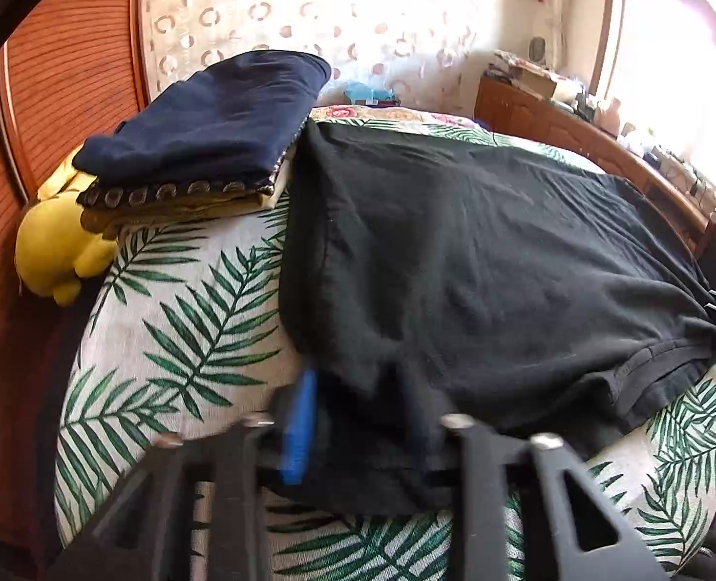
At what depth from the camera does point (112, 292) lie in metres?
0.143

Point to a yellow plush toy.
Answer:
(56, 250)

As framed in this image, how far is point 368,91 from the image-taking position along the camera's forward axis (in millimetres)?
1586

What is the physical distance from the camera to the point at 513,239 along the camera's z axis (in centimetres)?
18.1

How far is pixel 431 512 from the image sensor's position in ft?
0.288

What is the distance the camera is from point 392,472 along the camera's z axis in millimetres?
97

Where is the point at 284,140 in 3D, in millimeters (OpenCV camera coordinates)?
(-46, -94, 170)

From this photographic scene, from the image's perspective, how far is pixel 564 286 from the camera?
15.7cm

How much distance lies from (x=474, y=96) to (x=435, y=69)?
0.381 m

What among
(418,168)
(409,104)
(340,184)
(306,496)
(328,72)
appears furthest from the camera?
(409,104)

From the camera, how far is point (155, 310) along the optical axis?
0.139 meters

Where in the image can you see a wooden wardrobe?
[61,86]

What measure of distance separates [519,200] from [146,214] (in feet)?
0.945

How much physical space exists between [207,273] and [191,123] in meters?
0.122

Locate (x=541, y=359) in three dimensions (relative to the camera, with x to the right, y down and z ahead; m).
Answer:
(0.088, 0.033, 0.122)

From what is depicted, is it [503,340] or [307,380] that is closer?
[307,380]

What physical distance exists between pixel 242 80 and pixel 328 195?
0.638 feet

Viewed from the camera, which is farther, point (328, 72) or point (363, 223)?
point (328, 72)

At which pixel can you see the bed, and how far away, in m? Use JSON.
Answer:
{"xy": [179, 315], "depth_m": 0.138}

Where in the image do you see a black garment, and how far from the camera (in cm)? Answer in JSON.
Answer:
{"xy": [463, 255], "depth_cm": 16.2}

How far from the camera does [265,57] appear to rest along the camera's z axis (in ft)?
0.843
